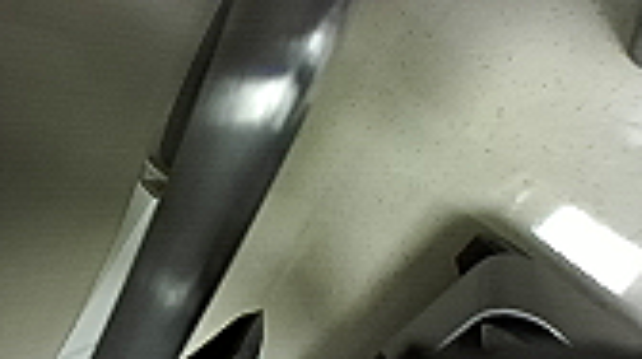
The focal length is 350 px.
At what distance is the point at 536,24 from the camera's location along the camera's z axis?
1.791ft

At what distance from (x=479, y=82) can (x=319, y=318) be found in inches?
21.96

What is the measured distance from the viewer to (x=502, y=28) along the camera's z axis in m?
0.570

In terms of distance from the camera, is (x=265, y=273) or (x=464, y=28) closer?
(x=464, y=28)

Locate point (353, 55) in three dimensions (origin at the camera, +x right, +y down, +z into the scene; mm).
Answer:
(66, -248, 687)

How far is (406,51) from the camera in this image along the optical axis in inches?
25.30

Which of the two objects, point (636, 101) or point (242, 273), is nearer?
point (636, 101)

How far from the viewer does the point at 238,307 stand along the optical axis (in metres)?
0.841

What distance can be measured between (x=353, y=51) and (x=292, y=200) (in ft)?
1.102

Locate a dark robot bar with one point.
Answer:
[219,162]

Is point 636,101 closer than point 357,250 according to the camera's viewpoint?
Yes

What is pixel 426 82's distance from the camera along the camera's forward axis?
0.628 m

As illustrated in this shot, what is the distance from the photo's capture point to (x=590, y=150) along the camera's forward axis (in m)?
0.500

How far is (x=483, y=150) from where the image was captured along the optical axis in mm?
574

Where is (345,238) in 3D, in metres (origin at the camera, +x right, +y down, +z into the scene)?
(0.052, 0.121, 0.704)

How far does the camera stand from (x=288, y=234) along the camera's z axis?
76.6 cm

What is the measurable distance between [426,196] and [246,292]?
0.480 m

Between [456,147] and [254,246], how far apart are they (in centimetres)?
49.4
